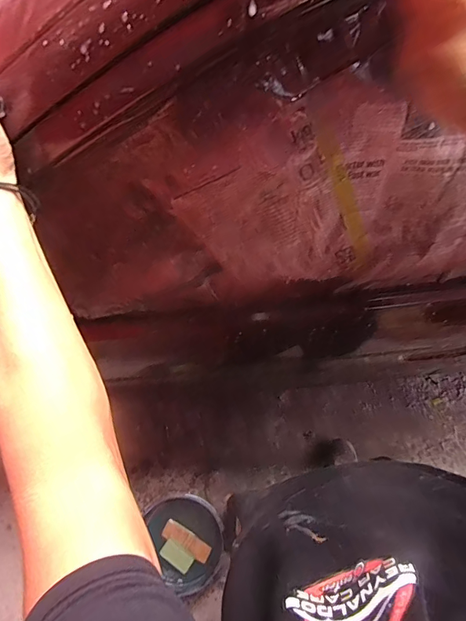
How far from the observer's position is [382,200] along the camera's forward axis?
1.350 feet

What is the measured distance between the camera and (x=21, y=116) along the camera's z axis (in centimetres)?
31.0

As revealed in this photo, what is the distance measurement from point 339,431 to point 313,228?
41.84 inches

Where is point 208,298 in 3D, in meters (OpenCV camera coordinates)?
(-0.034, -0.017, 0.530)

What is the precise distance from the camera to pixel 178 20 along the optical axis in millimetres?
270

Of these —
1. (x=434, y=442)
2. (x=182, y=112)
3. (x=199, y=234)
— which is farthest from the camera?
(x=434, y=442)

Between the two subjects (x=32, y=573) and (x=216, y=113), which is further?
(x=216, y=113)

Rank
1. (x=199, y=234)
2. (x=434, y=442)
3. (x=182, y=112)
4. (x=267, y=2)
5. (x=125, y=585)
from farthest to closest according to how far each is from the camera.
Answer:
(x=434, y=442)
(x=199, y=234)
(x=182, y=112)
(x=267, y=2)
(x=125, y=585)

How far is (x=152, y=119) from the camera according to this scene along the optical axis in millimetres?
324

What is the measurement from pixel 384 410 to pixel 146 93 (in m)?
1.353

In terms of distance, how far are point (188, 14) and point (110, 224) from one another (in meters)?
0.211

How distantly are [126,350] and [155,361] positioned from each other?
0.114 metres

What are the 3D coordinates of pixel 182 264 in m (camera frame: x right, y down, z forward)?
(-0.062, -0.057, 0.464)

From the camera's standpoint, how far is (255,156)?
0.351 metres

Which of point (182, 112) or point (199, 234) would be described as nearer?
point (182, 112)

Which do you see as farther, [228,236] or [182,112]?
[228,236]

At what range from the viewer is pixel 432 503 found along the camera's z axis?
340 millimetres

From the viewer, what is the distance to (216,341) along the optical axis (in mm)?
1395

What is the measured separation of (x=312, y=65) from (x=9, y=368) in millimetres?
331

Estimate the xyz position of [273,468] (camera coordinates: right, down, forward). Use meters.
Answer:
(0.143, 0.555, 1.313)

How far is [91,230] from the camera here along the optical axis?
41.5 centimetres

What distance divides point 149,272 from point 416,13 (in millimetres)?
355

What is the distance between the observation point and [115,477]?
0.882ft
